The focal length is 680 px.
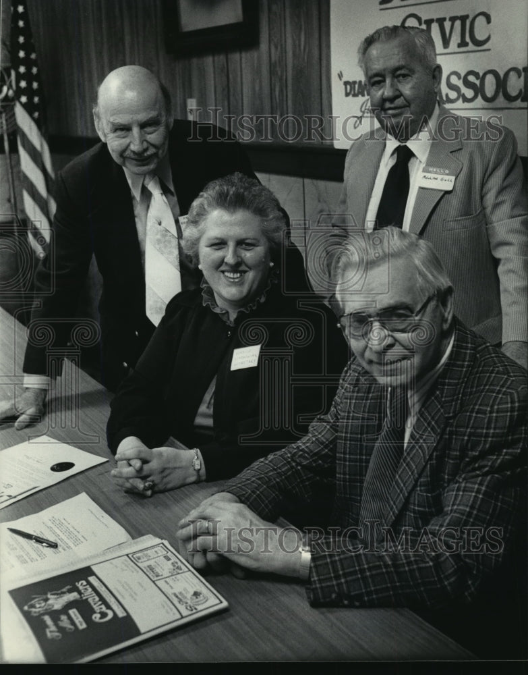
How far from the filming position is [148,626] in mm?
1304

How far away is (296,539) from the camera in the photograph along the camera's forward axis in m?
1.41

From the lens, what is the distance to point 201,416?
1.81 metres

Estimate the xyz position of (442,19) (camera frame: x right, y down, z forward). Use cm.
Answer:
(41, -73, 156)

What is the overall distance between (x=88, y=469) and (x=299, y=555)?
0.68 metres

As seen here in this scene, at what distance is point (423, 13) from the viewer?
1570 millimetres

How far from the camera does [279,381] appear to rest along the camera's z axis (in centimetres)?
173

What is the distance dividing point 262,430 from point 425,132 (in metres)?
0.82

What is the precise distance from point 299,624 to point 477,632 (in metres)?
0.50

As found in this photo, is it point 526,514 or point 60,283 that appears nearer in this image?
point 526,514

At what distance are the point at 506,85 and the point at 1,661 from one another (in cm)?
182

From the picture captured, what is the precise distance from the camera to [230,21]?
1679 millimetres

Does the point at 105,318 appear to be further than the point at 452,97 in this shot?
Yes

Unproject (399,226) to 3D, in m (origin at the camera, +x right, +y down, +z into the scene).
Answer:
(0.32, -0.26, 1.59)

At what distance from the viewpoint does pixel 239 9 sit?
167 cm

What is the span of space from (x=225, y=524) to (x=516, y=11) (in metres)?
1.32

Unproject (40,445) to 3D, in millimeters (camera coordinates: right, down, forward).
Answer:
(-619, 298, 1896)

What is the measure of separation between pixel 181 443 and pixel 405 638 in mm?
795

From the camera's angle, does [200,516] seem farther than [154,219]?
No

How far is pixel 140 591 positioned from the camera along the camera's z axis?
4.57 feet

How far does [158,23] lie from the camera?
1.73 meters
